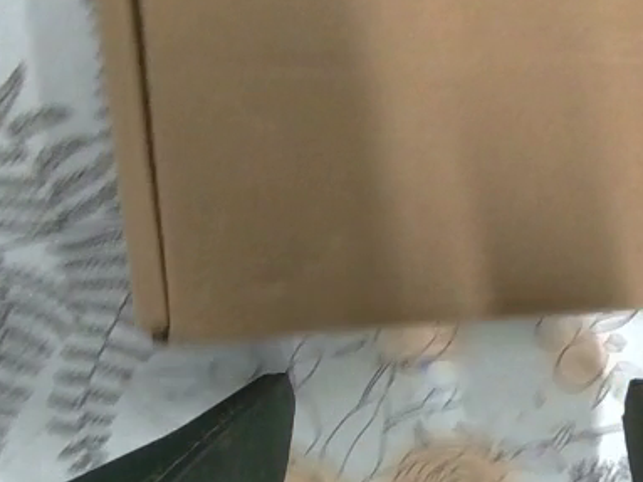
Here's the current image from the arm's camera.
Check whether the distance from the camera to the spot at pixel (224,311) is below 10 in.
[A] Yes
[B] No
A
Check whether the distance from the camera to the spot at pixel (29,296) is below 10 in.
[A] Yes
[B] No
A
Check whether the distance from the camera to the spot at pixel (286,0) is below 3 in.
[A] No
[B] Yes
A
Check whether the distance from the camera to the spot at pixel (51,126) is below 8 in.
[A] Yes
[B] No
A
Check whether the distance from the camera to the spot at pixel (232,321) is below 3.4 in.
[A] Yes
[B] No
B
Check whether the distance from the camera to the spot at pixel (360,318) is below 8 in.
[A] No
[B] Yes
B
